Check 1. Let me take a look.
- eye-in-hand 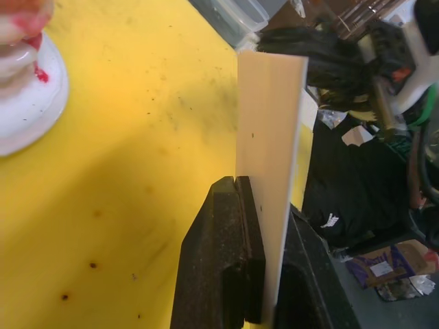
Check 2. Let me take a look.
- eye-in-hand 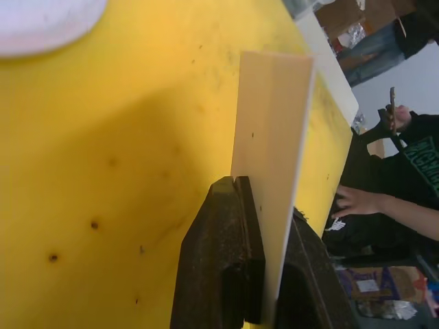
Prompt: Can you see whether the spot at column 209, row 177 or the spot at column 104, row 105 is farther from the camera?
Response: The spot at column 209, row 177

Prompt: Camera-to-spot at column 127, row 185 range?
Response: 102 mm

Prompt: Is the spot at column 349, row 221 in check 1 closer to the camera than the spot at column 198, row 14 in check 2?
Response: No

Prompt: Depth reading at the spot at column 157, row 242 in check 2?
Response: 103 mm

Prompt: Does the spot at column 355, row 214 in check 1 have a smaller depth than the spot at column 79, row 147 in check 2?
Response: No

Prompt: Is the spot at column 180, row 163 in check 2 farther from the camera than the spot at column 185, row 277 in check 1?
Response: Yes

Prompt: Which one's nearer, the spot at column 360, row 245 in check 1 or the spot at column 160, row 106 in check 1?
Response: The spot at column 160, row 106 in check 1

